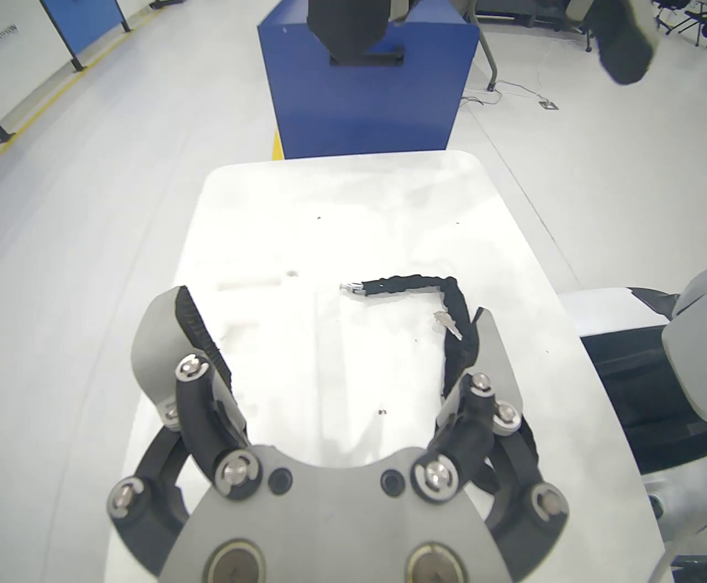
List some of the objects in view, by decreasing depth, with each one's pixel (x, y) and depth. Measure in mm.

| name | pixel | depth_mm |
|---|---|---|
| blue cabinet | [407, 96] | 539 |
| silver key | [442, 317] | 368 |

